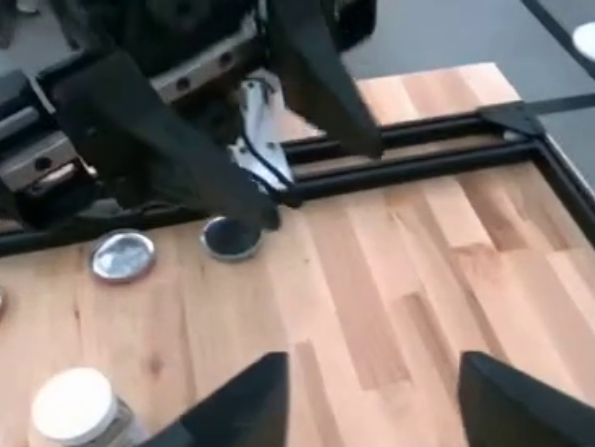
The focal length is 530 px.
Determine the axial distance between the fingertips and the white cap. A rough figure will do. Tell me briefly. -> The approach depth from the fingertips to the white cap is about 17 cm.
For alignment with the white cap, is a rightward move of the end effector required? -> no
